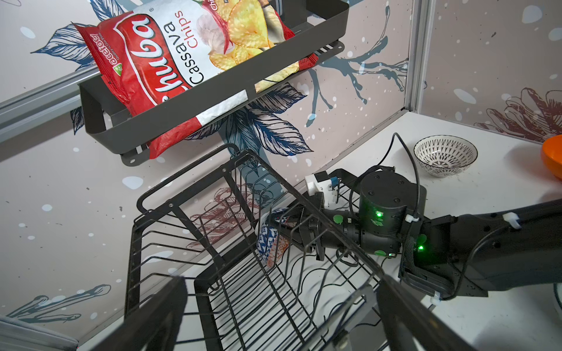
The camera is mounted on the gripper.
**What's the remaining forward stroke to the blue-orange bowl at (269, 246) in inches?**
approximately 8.0in

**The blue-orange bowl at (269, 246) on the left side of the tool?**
yes

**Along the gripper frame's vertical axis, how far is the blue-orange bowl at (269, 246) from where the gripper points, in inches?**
7.4in down

